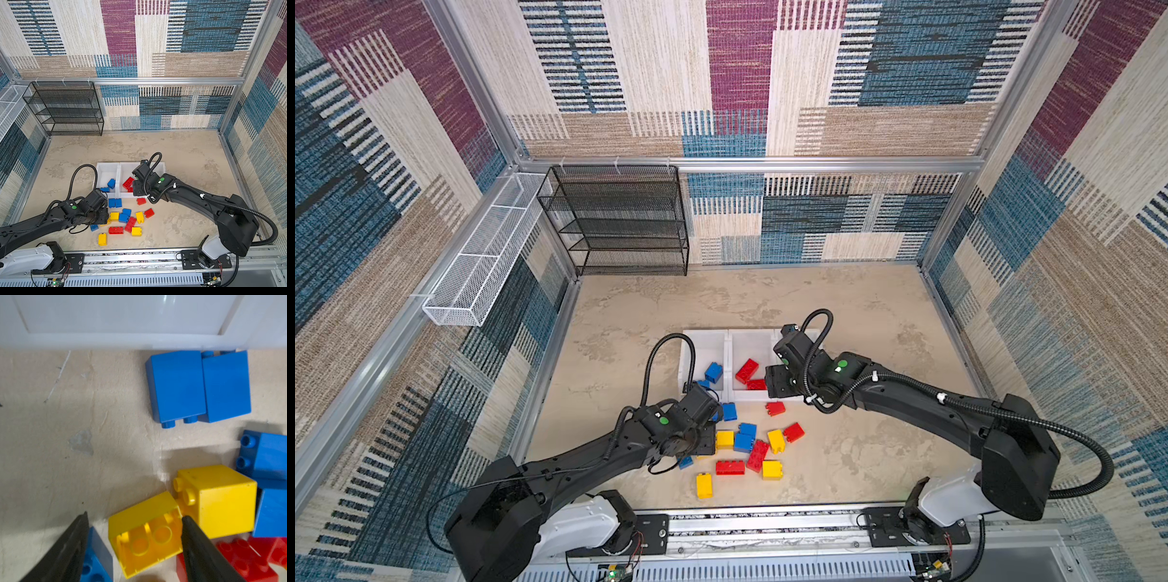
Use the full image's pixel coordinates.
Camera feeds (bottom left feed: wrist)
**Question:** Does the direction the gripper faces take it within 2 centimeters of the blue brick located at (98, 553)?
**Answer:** No

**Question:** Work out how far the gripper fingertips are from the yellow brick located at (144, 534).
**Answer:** 1.5 centimeters

